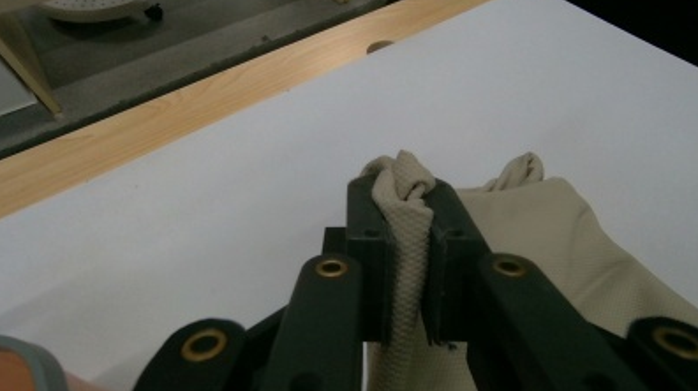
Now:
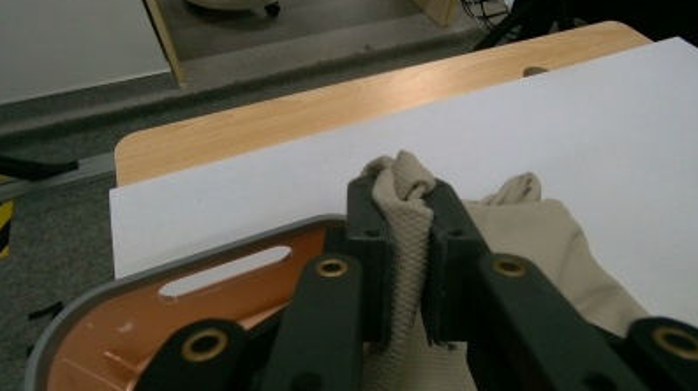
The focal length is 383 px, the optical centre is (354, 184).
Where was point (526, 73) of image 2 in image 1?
[372, 49]
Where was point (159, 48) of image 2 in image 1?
[14, 79]
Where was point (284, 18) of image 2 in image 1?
[170, 21]
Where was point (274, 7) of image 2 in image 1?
[155, 11]
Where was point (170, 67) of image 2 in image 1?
[35, 98]
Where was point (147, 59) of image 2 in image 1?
[1, 95]
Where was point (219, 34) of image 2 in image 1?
[96, 50]
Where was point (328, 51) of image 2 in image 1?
[222, 50]
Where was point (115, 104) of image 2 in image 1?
out of view
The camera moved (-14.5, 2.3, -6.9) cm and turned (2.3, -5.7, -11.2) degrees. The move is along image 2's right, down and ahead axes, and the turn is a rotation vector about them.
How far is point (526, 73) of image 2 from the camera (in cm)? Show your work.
Same point in image 1: (372, 49)
Lens distortion: small
Corrected for the turn = (372, 49) rotated by (-2.3, 5.7, 11.2) degrees = (434, 74)
Disparity in x = 434 - 526 = -92 px
Pixels from centre = 434 - 354 = 80 px
Depth = (focal length · move right - pixels from centre · move ahead) / disparity = (383 · (-14.5) - 80 · (-6.9)) / (-92) = (-5553.5 - (-552)) / (-92) = -5001.5 / (-92) = 54.4 cm
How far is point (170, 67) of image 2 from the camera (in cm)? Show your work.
Same point in image 1: (35, 98)
Lens distortion: small
Corrected for the turn = (35, 98) rotated by (-2.3, 5.7, 11.2) degrees = (116, 68)
Disparity in x = 116 - 170 = -54 px
Pixels from centre = 116 - 354 = -238 px
Depth = (focal length · move right - pixels from centre · move ahead) / disparity = (383 · (-14.5) - (-238) · (-6.9)) / (-54) = (-5553.5 - 1642.2) / (-54) = -7195.7 / (-54) = 133.3 cm
